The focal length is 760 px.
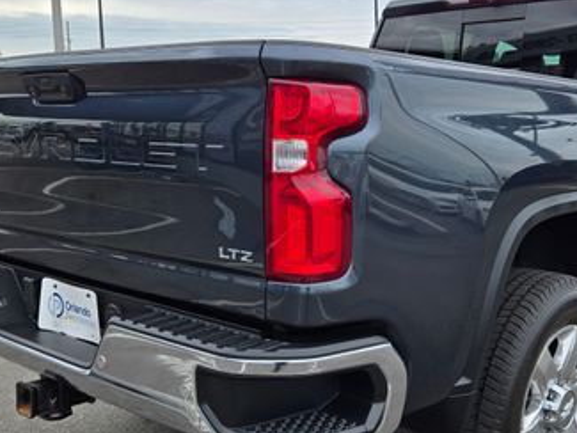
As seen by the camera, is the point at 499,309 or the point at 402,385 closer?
the point at 402,385

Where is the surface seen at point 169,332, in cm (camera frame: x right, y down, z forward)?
(-29, 28, 190)

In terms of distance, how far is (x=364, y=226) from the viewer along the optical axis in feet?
5.89

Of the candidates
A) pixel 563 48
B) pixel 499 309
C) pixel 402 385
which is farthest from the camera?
pixel 563 48

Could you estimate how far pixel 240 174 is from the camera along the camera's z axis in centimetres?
184

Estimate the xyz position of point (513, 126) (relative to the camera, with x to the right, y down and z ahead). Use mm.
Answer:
(652, -260, 2153)

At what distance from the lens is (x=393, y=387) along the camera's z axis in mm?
1850

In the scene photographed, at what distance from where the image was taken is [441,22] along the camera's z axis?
12.8ft

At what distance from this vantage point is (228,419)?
1.83 metres

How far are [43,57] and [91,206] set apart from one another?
0.49 metres

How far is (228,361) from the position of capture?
1743 millimetres

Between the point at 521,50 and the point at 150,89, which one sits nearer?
the point at 150,89

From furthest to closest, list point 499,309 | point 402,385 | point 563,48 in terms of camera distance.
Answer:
point 563,48
point 499,309
point 402,385

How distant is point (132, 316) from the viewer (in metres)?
2.17

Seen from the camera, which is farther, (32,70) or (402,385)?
(32,70)

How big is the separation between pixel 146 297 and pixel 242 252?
1.46 ft

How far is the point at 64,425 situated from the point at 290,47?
2307mm

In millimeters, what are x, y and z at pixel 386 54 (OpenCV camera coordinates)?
(246, -407, 1897)

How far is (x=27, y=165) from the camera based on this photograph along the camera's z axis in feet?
8.28

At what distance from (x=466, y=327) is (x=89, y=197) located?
114 cm

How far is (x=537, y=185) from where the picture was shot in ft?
7.27

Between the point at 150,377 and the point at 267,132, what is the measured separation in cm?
66

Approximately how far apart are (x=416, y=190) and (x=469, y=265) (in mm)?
291
